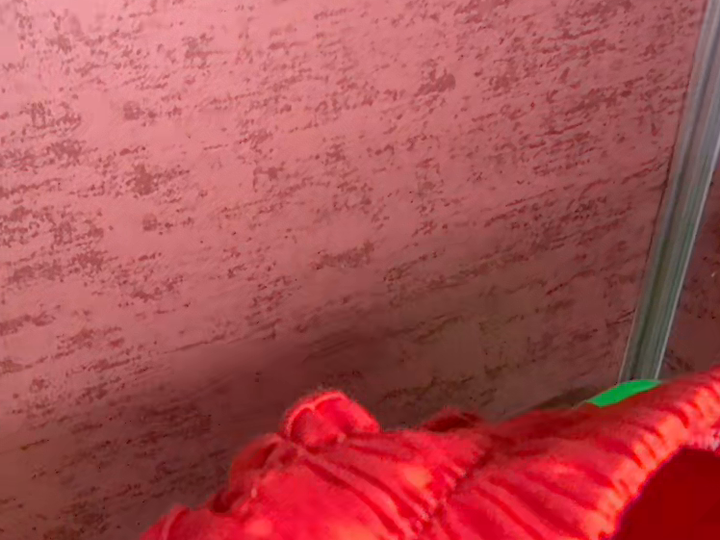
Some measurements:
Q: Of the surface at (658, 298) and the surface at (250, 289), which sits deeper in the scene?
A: For the surface at (658, 298) versus the surface at (250, 289), the deeper object is the surface at (658, 298).
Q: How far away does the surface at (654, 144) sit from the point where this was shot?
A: From the lens, the surface at (654, 144) is about 32.7 inches away.
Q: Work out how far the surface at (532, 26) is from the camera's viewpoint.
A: In this image, the depth of the surface at (532, 26) is roughly 26.2 inches.
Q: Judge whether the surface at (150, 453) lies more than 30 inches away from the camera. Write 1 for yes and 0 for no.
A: 0
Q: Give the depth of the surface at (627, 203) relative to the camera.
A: Looking through the camera, the surface at (627, 203) is about 33.4 inches away.
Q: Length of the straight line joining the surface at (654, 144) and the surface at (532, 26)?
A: Straight-line distance, the surface at (654, 144) to the surface at (532, 26): 9.9 inches.
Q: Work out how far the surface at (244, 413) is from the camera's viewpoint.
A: Measured from the camera, the surface at (244, 413) is 26.1 inches away.
